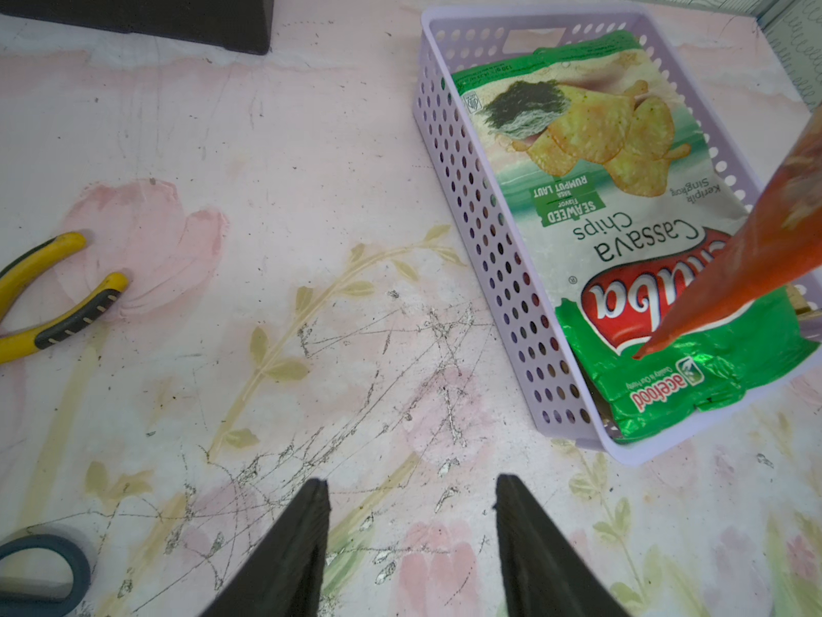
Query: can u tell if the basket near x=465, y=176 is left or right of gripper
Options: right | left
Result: right
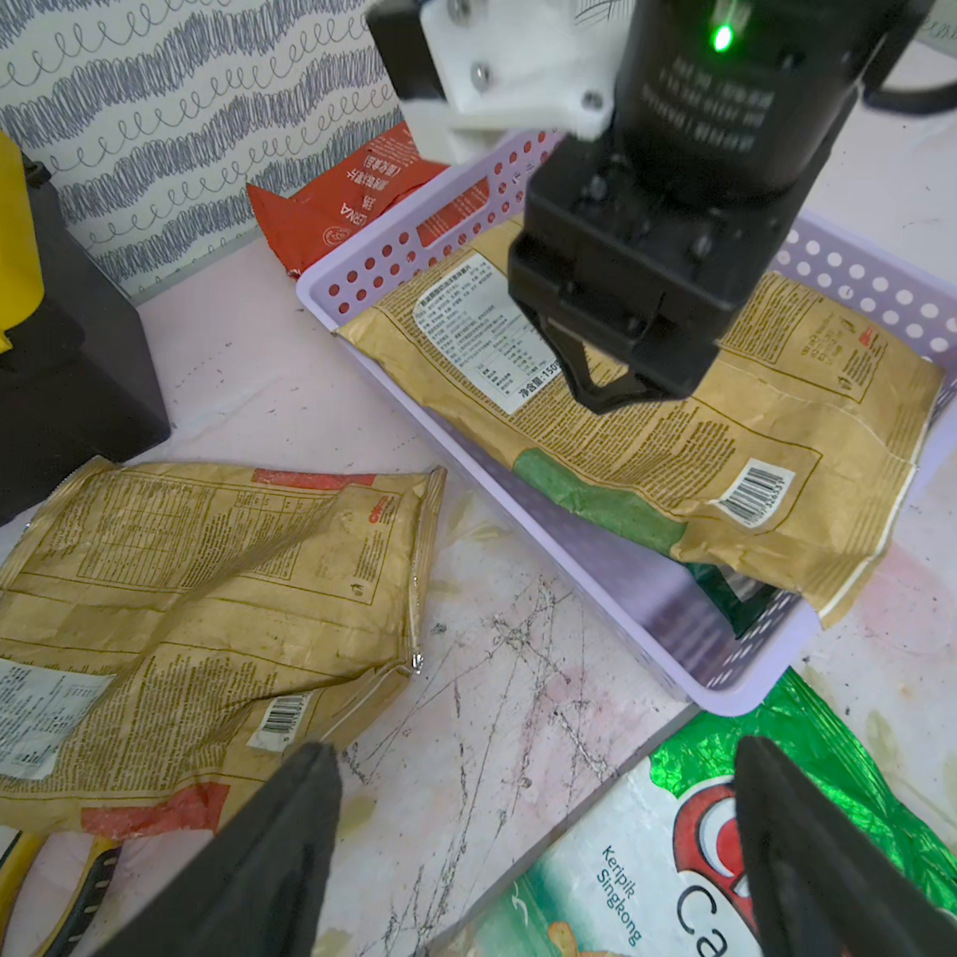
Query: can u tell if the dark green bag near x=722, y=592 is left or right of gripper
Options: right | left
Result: right
